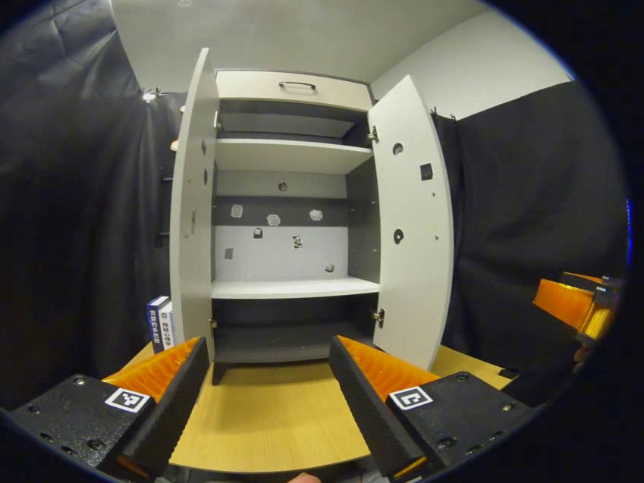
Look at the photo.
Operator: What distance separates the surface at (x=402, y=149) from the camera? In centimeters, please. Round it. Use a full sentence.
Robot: The surface at (x=402, y=149) has a depth from the camera of 51 cm.
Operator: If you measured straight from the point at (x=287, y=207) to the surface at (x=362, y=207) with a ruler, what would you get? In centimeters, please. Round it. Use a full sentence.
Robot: The point at (x=287, y=207) and the surface at (x=362, y=207) sit about 27 cm from each other.
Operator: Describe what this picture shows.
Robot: A white cabinet with its two doors wide open stands on a wooden surface in front of black curtains, with the two orange-padded jaws of a gripper in the foreground.
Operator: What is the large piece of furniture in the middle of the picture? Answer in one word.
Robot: Cabinet
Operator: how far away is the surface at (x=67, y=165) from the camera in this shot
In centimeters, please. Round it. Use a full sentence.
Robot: The camera is separated from the surface at (x=67, y=165) by 35 cm.
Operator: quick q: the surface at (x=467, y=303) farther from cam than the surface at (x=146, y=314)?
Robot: Yes
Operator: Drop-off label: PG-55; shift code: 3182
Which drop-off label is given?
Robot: The drop-off label given is PG-55.
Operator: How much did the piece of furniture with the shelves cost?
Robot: The photo doesn't show its price, so I can't tell.
